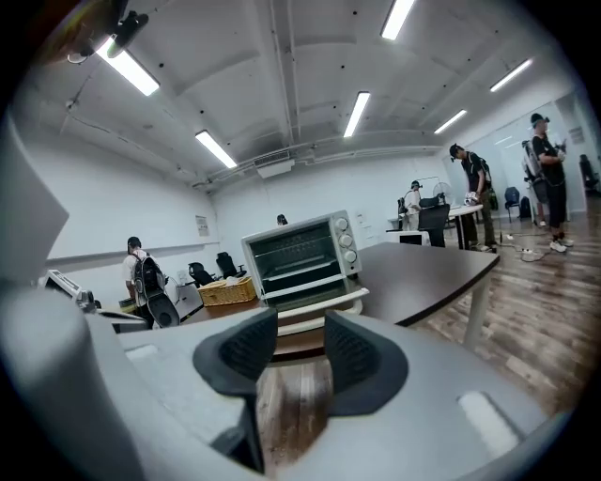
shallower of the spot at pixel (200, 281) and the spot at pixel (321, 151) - The spot at pixel (200, 281)
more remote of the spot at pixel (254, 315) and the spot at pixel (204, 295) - The spot at pixel (204, 295)
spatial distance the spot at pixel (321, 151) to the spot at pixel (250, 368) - 442 centimeters
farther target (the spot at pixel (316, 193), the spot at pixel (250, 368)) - The spot at pixel (316, 193)
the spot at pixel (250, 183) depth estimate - 401 centimeters
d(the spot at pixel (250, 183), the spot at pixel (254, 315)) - 456 centimeters
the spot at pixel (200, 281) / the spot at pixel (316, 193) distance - 350 centimeters
